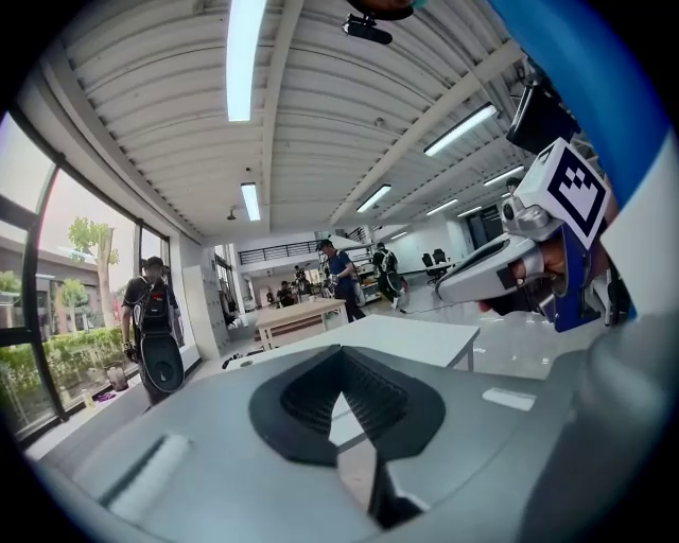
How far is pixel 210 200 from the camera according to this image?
2350 millimetres

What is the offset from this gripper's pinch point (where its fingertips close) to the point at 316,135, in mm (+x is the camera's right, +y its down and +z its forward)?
(-275, -1835, 1625)

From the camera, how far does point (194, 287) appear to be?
2480 millimetres

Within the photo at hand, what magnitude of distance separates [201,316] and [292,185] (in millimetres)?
3077

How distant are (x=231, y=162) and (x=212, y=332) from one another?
2.959 metres

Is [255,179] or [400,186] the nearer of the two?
[255,179]

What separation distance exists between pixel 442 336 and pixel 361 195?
3.624 meters

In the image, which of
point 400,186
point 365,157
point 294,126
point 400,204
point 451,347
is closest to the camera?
point 451,347

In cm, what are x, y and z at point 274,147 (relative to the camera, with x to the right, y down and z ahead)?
(-84.3, -164.5, 176.4)

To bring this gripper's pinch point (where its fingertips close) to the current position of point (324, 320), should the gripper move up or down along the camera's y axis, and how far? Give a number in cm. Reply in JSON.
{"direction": "down", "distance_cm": 81.0}

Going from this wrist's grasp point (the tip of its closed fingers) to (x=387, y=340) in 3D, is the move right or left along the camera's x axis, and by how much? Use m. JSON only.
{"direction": "right", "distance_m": 0.184}

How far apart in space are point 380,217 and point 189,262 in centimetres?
524.2

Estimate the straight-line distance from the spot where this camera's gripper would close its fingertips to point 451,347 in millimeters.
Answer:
452

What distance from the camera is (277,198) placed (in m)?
3.079

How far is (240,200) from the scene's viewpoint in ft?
8.856

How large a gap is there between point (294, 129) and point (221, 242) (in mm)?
3557

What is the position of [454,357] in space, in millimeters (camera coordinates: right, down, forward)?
(304, 229, 328)

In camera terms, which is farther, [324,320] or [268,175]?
[324,320]

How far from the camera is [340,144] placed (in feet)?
6.577

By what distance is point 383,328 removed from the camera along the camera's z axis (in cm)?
70.1

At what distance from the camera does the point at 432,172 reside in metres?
3.140

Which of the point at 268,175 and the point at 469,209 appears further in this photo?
the point at 469,209

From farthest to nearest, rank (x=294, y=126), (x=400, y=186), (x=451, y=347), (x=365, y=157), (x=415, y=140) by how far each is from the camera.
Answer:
(x=400, y=186), (x=365, y=157), (x=415, y=140), (x=294, y=126), (x=451, y=347)

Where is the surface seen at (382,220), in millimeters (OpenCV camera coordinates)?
(1438, -1583, 4840)

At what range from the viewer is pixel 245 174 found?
6.818ft

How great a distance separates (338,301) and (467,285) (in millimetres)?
1786

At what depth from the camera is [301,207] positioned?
373.2 centimetres
